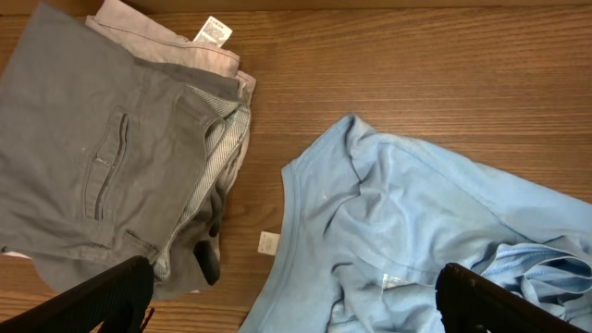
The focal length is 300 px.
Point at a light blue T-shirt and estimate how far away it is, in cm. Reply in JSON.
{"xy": [400, 209], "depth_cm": 35.4}
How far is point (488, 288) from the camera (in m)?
0.073
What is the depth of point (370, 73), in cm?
37.6
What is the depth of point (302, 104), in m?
0.379
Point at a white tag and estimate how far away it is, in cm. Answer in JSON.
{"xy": [215, 33], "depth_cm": 39.4}
